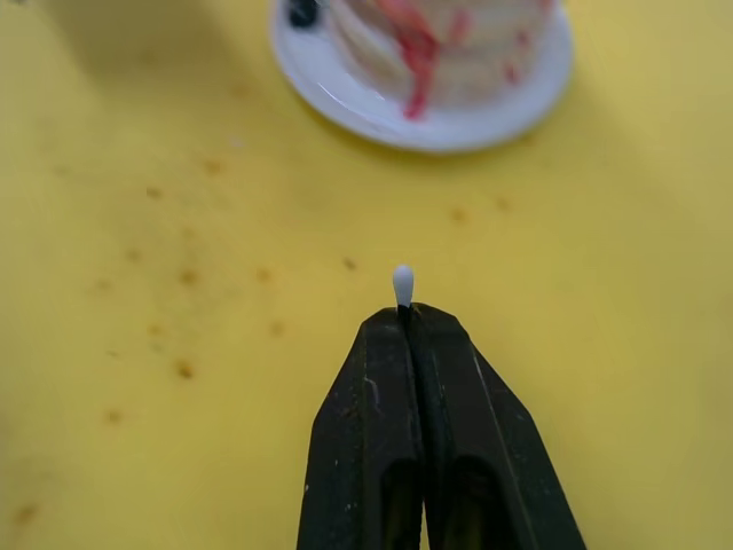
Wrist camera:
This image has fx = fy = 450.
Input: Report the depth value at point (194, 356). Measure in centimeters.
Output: 13.9 centimeters
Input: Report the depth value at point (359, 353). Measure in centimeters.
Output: 8.0 centimeters
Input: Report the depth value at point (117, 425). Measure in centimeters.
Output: 13.0 centimeters
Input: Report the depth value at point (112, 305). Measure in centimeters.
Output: 14.4 centimeters
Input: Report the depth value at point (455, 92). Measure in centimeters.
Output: 15.8 centimeters
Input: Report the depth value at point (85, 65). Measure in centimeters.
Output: 17.7 centimeters
